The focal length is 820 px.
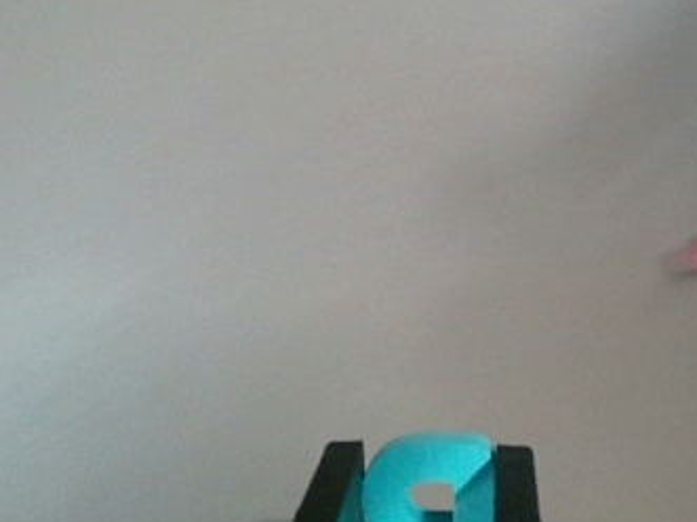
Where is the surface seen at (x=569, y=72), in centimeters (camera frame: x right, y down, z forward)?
(8.3, -7.1, 29.5)

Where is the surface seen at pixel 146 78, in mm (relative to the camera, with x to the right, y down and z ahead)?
(-72, -66, 305)

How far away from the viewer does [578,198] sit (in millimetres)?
303

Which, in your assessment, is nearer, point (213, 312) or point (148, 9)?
point (148, 9)

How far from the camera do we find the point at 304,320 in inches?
12.56

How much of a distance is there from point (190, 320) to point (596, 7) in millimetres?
193

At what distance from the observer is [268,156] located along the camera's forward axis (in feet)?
1.01

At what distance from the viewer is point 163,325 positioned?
1.058ft

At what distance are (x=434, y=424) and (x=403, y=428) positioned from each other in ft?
0.04

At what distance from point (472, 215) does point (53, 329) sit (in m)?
0.16

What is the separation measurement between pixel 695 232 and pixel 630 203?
29 millimetres

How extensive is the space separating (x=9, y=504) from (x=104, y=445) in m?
0.04

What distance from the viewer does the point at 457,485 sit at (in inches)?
6.18

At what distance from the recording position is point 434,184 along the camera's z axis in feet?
1.00

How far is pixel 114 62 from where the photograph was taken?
30.4 cm

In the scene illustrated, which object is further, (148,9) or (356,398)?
(356,398)

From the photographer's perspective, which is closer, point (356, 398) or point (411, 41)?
point (411, 41)

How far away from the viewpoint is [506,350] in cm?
31.7

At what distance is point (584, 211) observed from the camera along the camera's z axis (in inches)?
11.98

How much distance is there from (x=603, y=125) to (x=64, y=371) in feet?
0.73

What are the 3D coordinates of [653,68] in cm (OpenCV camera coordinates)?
(11.5, -7.3, 29.2)
